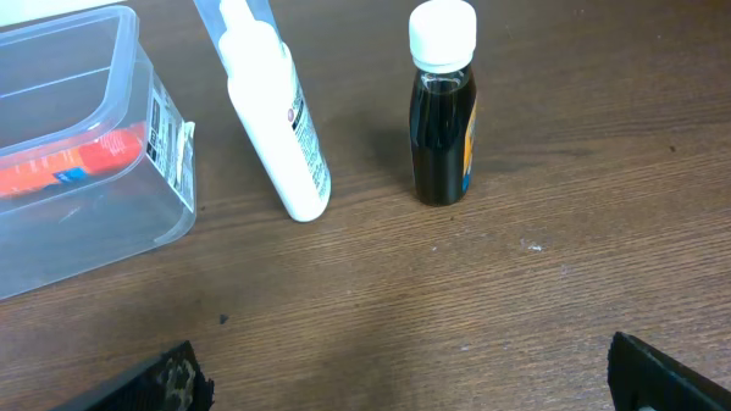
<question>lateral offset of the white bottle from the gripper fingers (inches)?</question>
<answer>2.3in to the left.</answer>
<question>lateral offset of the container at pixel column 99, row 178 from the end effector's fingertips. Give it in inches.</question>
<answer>5.8in to the left.</answer>
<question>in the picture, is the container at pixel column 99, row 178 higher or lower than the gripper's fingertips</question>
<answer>Higher.</answer>
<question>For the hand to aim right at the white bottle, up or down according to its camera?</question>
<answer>Up.</answer>
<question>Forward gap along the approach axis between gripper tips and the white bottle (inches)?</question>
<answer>Around 4.7in.</answer>
